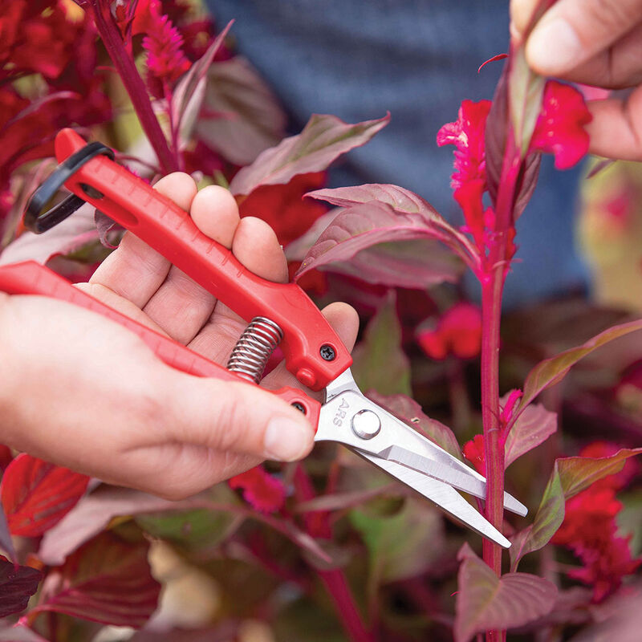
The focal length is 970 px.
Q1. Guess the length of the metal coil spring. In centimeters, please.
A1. 2.0

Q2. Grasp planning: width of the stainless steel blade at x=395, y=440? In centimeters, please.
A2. 1.3

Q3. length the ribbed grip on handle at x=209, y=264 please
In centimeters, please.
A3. 11.7

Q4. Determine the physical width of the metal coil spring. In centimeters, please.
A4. 1.1

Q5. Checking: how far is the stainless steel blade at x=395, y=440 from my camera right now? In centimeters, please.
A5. 29.7

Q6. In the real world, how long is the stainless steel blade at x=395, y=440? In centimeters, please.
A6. 7.0

